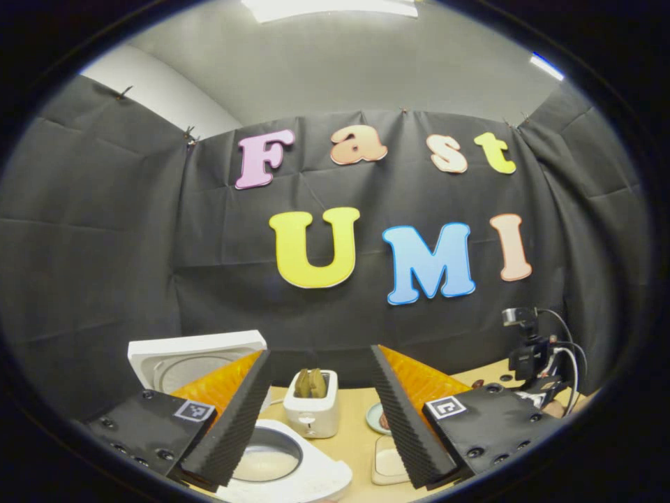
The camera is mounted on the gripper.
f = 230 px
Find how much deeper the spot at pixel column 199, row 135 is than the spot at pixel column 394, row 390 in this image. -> 100.0 centimeters
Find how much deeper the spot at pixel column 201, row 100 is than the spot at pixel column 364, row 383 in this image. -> 60.6 centimeters
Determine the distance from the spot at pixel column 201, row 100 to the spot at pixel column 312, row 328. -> 233.7 centimeters
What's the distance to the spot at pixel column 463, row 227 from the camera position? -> 76.6 centimeters
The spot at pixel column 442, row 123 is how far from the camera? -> 85.5 centimeters
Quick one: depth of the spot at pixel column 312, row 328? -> 79.2 centimeters
